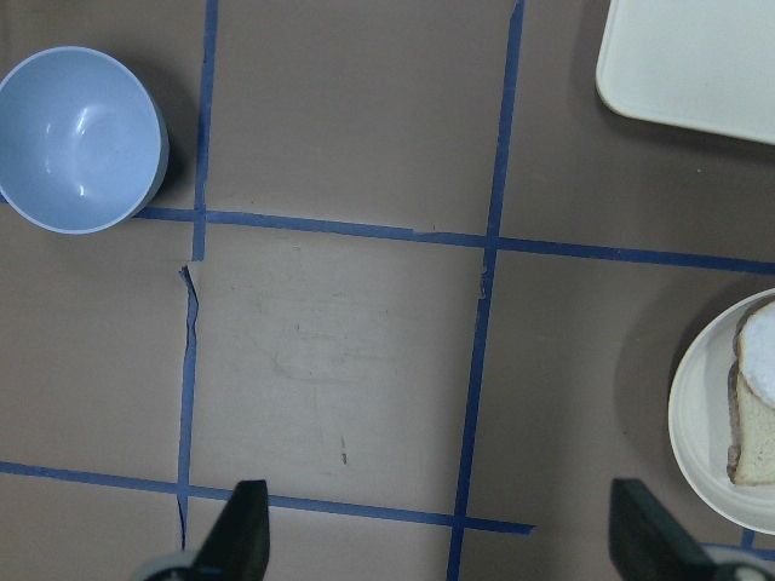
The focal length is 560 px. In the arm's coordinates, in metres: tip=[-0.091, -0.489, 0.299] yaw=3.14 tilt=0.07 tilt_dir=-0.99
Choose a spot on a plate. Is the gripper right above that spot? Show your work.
Plate: pixel (698, 410)
Going straight down, the gripper lands at: (424, 342)
Offset right in the image ≈ 0.219 m
Offset up in the image ≈ -0.058 m
Image right, in the arm's axes = (cos(yaw), sin(yaw)) = (cos(3.14), sin(3.14)) = (-1.000, 0.002)
Image up, in the arm's axes = (-sin(yaw), cos(yaw)) = (-0.002, -1.000)
Move = offset right × image right + offset up × image up = 0.219 × (-1.000, 0.002) + (-0.058) × (-0.002, -1.000) = (-0.219, 0.058) m
Target = tip + move = (-0.091, -0.489) + (-0.219, 0.058) = (-0.310, -0.431) m
Length of the move = √((-0.219)² + 0.058²) = 0.227 m
Lined up (within 0.02 m)? 0.227 ≥ 0.02, so no
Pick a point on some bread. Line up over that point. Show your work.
Bread: pixel (752, 374)
Going straight down, the gripper lands at: (424, 342)
Offset right in the image ≈ 0.250 m
Offset up in the image ≈ -0.025 m
Image right, in the arm's axes = (cos(yaw), sin(yaw)) = (cos(3.14), sin(3.14)) = (-1.000, 0.002)
Image up, in the arm's axes = (-sin(yaw), cos(yaw)) = (-0.002, -1.000)
Move = offset right × image right + offset up × image up = 0.250 × (-1.000, 0.002) + (-0.025) × (-0.002, -1.000) = (-0.250, 0.026) m
Target = tip + move = (-0.091, -0.489) + (-0.250, 0.026) = (-0.341, -0.463) m
Length of the move = √((-0.250)² + 0.026²) = 0.251 m
Already lined up (within 0.02 m)? 0.251 ≥ 0.02, so no
